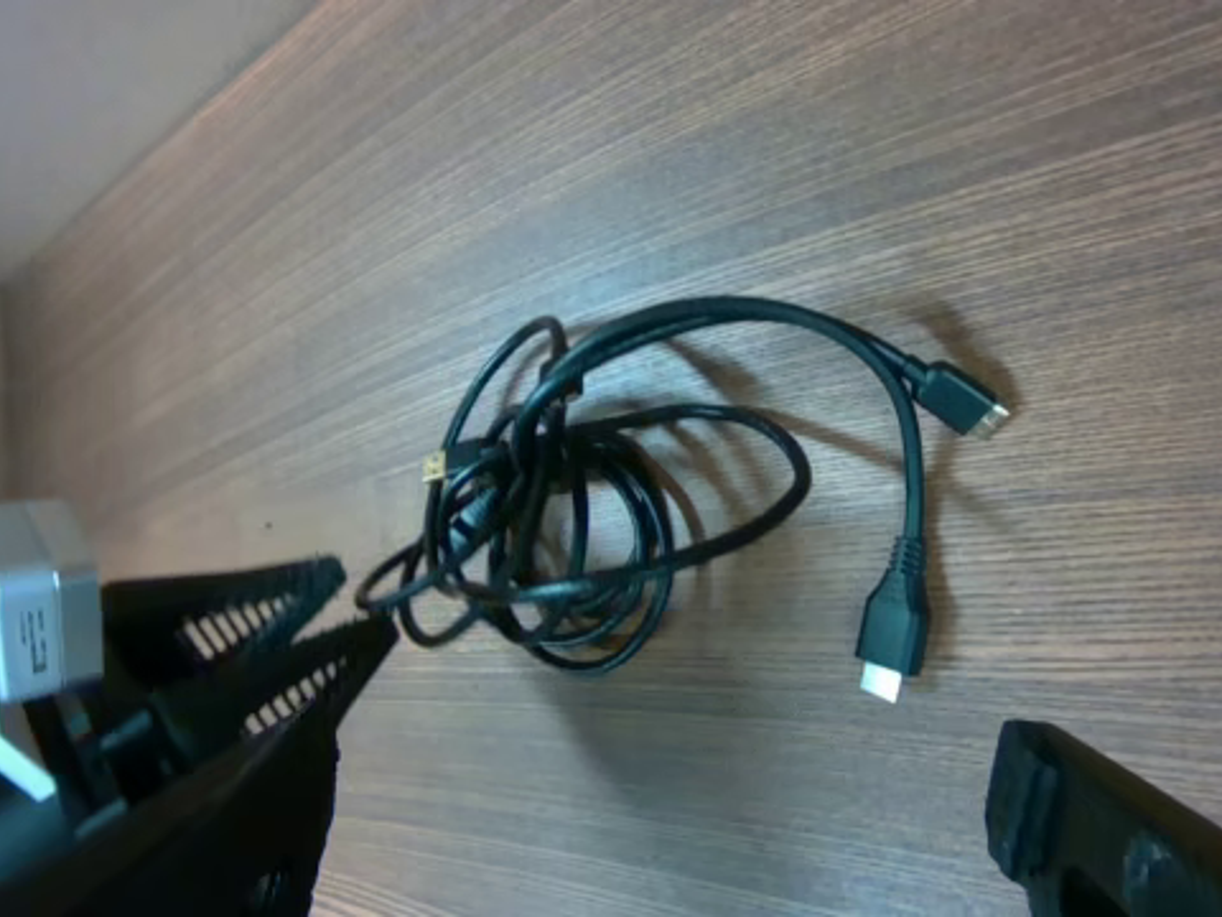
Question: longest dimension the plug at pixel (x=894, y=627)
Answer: 2.1 inches.

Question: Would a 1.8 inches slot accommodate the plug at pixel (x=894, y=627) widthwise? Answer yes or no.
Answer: Yes.

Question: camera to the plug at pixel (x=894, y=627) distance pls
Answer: 10.2 inches.

